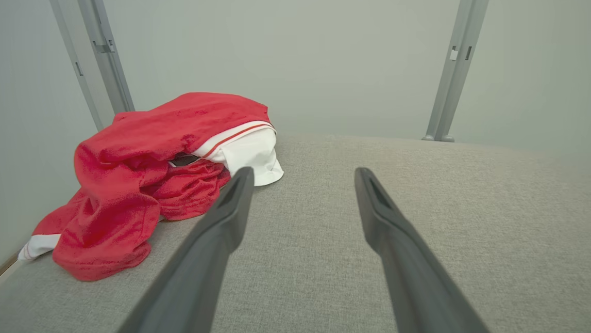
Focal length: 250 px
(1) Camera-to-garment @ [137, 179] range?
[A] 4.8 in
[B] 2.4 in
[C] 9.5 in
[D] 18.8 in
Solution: C
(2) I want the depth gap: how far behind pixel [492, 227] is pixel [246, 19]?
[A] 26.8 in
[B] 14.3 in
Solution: B
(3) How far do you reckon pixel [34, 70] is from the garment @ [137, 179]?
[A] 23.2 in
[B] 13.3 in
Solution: A
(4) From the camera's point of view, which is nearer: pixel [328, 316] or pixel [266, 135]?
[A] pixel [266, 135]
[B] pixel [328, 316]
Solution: B
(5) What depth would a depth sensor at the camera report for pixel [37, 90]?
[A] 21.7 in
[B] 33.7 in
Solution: A
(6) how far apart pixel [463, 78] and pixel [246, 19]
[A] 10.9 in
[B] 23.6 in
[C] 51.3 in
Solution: B
